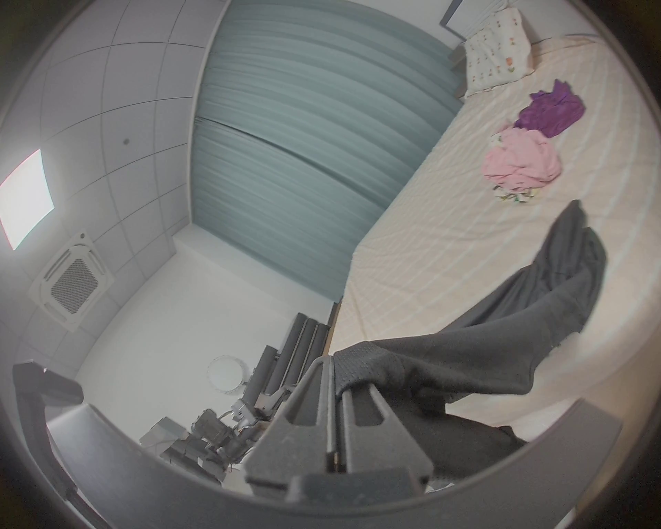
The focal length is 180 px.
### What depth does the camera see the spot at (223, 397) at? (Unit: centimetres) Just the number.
169

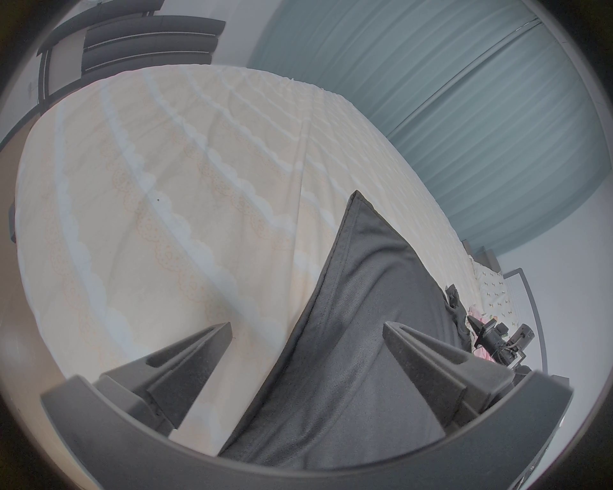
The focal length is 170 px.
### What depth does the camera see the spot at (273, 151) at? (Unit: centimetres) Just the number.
21

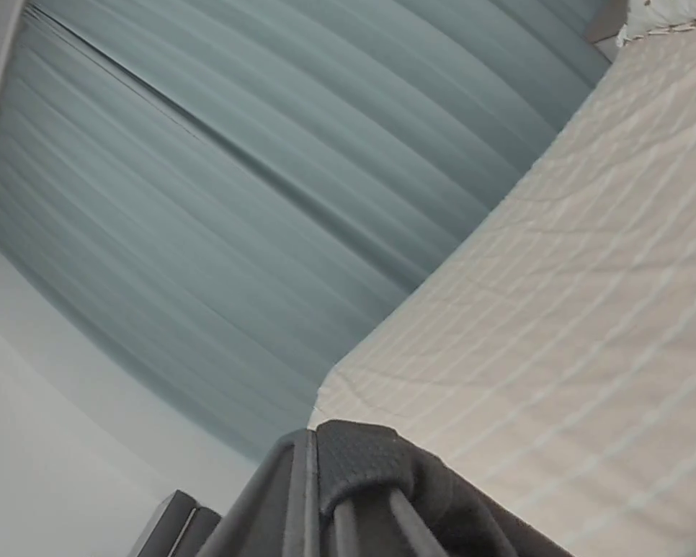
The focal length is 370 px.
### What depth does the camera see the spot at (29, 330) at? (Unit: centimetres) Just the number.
193

